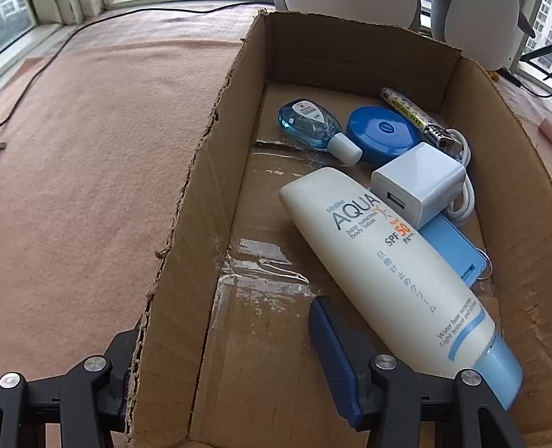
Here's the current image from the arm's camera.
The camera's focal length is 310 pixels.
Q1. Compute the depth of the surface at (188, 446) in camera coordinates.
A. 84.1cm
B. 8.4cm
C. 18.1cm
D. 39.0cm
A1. B

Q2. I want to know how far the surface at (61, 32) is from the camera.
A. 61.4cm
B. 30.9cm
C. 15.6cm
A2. B

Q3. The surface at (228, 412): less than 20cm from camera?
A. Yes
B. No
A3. A

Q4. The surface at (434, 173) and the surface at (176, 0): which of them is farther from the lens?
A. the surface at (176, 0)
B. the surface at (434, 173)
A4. A

